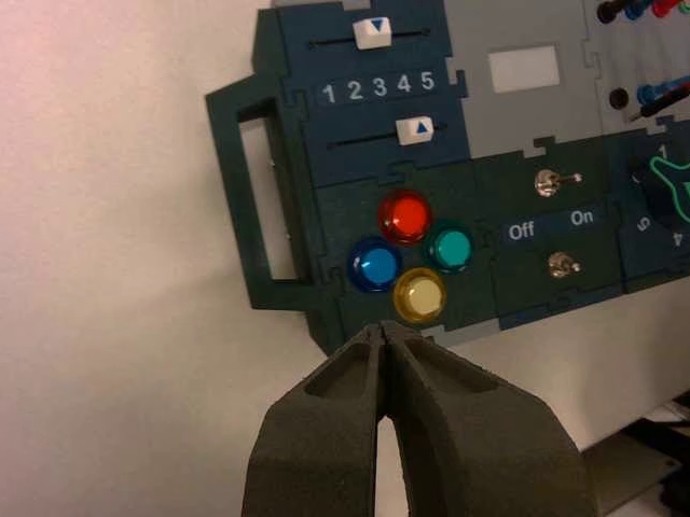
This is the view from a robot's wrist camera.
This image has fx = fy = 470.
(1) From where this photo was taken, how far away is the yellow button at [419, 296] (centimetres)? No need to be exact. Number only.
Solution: 27
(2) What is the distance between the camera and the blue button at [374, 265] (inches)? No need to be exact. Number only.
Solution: 10
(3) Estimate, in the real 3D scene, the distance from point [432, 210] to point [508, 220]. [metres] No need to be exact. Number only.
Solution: 0.05
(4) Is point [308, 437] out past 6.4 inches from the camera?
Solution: nope
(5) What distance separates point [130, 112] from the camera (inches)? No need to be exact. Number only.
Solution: 12
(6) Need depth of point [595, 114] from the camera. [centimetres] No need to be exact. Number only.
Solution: 30
